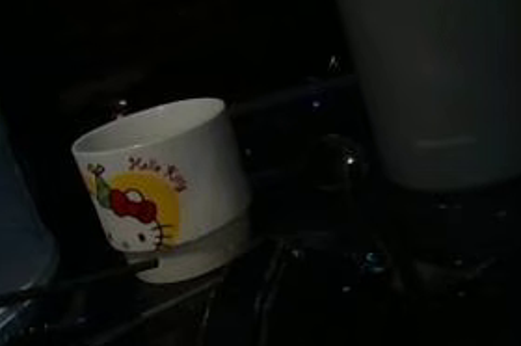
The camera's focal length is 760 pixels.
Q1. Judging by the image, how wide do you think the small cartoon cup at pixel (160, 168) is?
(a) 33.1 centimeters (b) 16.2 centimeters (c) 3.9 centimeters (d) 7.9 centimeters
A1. (d) 7.9 centimeters

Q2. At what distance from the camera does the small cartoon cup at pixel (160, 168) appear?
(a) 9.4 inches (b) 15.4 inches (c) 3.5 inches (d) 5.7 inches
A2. (b) 15.4 inches

